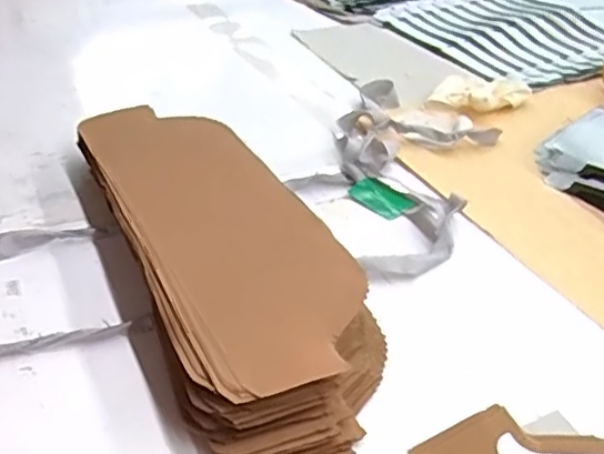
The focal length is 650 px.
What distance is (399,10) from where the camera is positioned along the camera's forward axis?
1.129 meters

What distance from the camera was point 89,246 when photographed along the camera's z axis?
57.6cm

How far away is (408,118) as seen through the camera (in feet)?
2.662

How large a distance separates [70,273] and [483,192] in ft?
1.387

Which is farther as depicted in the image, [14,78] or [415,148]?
[14,78]

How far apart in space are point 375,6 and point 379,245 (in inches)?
26.80

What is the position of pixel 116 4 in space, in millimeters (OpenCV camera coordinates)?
(-347, -415, 1209)

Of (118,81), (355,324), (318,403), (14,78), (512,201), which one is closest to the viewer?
(318,403)

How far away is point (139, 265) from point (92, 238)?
0.317 ft

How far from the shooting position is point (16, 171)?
67.1 centimetres

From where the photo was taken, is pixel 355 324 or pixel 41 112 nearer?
pixel 355 324

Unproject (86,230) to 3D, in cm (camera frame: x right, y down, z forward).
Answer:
(-19.4, 0.3, 58.6)

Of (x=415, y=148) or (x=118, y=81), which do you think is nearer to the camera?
(x=415, y=148)

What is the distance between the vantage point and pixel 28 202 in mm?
638

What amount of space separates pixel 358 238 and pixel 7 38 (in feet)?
2.628

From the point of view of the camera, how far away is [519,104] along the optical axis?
84.3 cm

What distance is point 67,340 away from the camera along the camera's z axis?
478 millimetres

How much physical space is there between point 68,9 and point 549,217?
938 millimetres

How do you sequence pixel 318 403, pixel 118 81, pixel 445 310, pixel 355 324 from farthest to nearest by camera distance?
1. pixel 118 81
2. pixel 445 310
3. pixel 355 324
4. pixel 318 403

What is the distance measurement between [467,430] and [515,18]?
836 millimetres

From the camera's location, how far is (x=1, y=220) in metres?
0.601

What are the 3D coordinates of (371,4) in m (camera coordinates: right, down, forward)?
(0.123, -0.394, 1.153)

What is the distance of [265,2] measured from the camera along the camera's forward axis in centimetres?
122.8
